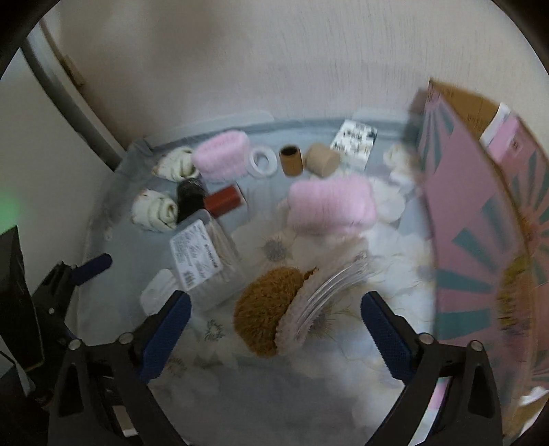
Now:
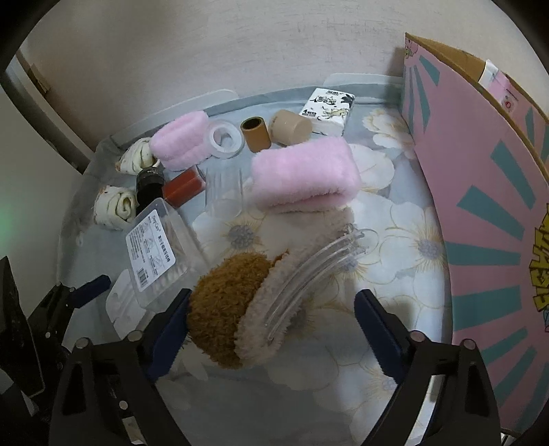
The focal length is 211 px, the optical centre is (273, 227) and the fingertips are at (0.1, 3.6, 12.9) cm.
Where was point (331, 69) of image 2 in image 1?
[360, 104]
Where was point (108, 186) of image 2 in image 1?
[147, 189]
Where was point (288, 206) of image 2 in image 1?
[318, 231]
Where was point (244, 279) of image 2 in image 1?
[285, 288]
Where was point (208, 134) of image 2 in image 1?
[249, 155]
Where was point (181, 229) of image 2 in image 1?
[224, 240]
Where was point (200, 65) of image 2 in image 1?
[241, 85]
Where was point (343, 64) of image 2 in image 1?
[371, 100]
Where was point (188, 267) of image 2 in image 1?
[232, 274]
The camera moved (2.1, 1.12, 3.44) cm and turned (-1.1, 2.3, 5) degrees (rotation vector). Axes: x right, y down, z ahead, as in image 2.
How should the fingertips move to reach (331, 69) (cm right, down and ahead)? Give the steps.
Match in image 1: (360, 104)
Lens distortion: too large to triangulate
Depth ≈ 18.2 cm
Right of the camera ≈ 6.5 cm
Down from the camera ≈ -17.9 cm
Offset = (right, down, depth) - fingertips = (6.5, -17.9, 18.2) - (0.1, 3.6, 12.9) = (6.4, -21.5, 5.3) cm
Is that point where the fingertips would close? no
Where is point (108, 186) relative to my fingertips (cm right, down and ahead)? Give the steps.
Match in image 1: (147, 189)
Lens distortion: too large to triangulate
Depth ≈ 19.1 cm
Right of the camera ≈ -19.8 cm
Down from the camera ≈ -5.0 cm
Offset = (right, down, depth) - fingertips = (-19.8, -5.0, 19.1) - (0.1, 3.6, 12.9) = (-19.9, -8.6, 6.2) cm
Is that point where the fingertips would close? no
